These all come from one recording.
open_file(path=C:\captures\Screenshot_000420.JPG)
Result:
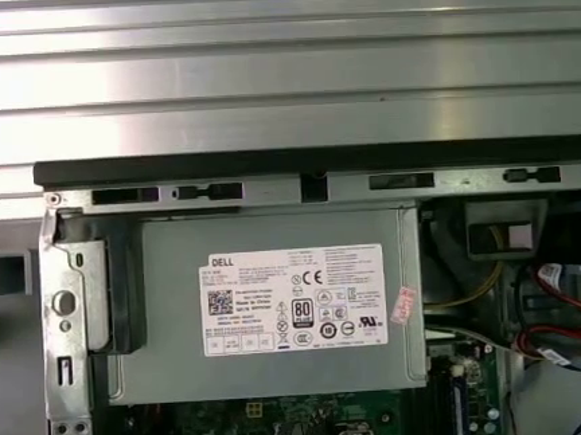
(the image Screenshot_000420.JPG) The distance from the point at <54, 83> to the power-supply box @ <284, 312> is 26.6 cm.
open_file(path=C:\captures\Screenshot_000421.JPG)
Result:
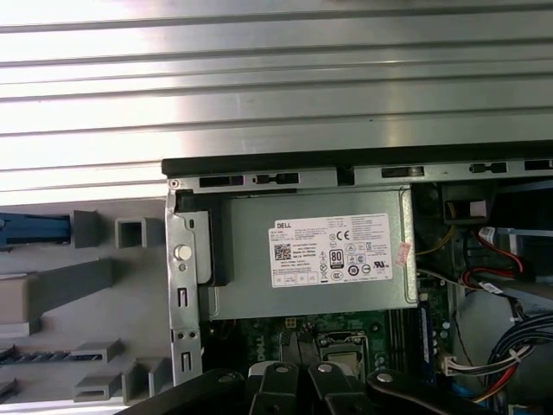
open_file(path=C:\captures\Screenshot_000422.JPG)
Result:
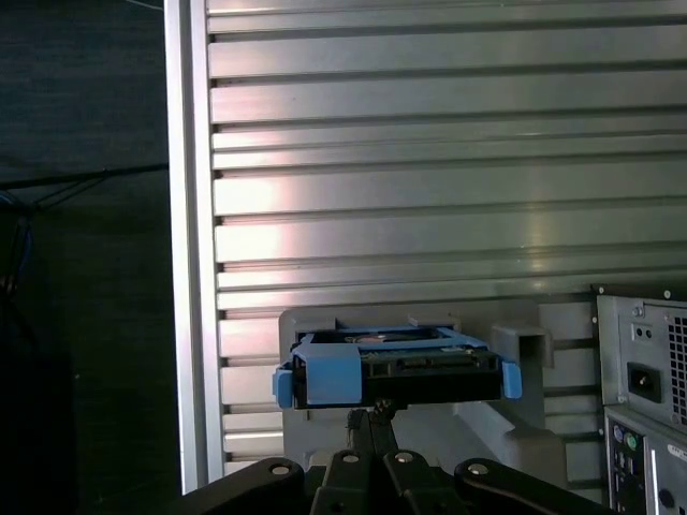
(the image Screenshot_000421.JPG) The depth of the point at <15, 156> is 37.1 cm.
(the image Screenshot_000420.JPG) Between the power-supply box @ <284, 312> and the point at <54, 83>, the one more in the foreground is the power-supply box @ <284, 312>.
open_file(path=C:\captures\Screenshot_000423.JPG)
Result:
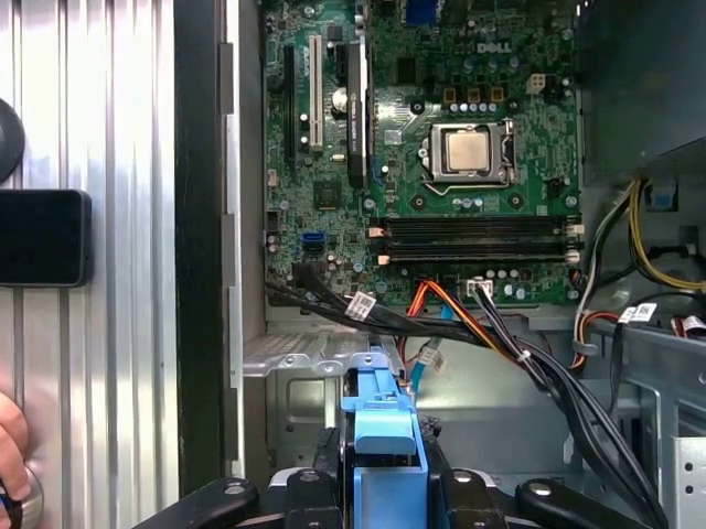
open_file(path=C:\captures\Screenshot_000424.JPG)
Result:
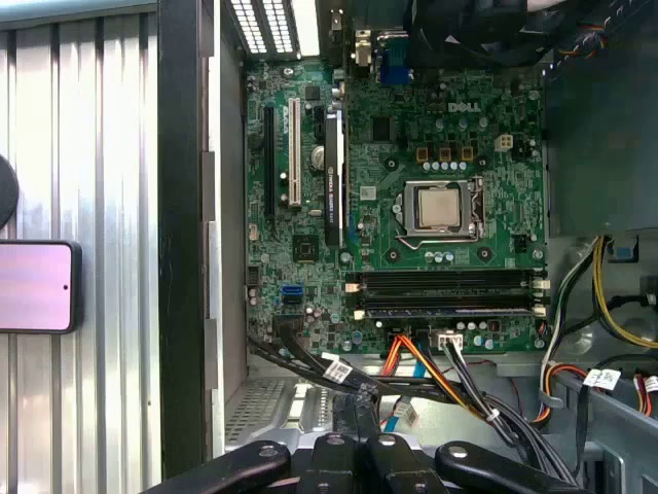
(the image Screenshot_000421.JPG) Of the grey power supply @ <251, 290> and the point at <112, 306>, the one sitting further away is the point at <112, 306>.
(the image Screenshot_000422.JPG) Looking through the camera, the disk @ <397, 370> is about 20.4 cm away.
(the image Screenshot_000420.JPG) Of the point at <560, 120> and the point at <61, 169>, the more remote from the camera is the point at <560, 120>.
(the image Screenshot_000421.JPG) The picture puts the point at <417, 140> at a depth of 38.0 cm.
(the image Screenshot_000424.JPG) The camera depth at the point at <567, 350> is 33.6 cm.
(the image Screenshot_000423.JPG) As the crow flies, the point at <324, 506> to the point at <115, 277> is 33.4 cm.
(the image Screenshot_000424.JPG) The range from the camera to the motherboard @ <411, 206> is 33.6 cm.
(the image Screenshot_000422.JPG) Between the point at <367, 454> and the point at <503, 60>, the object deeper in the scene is the point at <503, 60>.
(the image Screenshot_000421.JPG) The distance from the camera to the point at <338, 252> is 21.7 cm.
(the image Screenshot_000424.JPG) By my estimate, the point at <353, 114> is 34.2 cm from the camera.
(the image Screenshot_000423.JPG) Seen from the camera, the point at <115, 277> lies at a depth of 36.2 cm.
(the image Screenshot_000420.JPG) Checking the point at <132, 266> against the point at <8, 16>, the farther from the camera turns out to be the point at <8, 16>.
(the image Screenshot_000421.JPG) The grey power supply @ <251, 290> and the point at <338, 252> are 6.0 cm apart.
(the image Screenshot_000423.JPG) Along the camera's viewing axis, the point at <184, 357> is 18.4 cm out.
